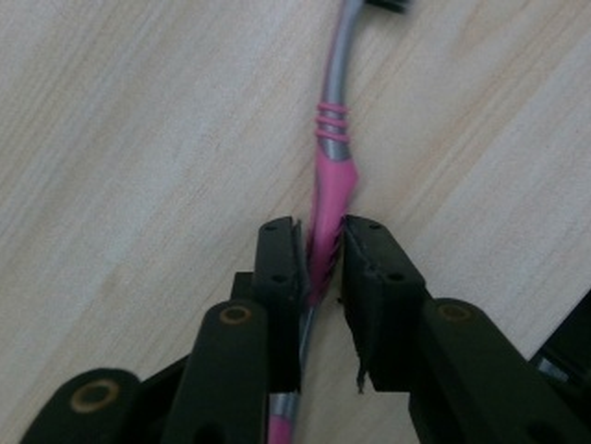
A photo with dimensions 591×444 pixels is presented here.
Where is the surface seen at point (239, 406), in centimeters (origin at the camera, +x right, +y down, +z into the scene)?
(-0.7, 2.3, 5.0)

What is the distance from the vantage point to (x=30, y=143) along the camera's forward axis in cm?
11.8

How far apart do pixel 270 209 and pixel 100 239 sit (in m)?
0.05

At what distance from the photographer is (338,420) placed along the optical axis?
0.12 metres

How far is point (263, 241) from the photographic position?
0.09 metres

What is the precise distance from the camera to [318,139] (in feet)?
0.36

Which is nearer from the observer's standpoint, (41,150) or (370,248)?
(370,248)

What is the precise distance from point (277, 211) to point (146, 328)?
53 millimetres

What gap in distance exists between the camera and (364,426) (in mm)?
119

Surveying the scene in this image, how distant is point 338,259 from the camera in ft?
0.32

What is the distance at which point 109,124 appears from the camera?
116 millimetres

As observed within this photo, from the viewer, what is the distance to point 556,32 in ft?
0.35

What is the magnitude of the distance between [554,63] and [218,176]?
9.5cm

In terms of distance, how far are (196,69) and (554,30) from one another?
96 millimetres

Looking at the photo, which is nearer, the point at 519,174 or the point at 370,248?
the point at 370,248

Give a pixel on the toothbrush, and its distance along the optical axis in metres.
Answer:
(331, 174), 0.107 metres

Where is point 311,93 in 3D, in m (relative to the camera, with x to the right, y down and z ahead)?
(0.004, -0.036, 0.111)
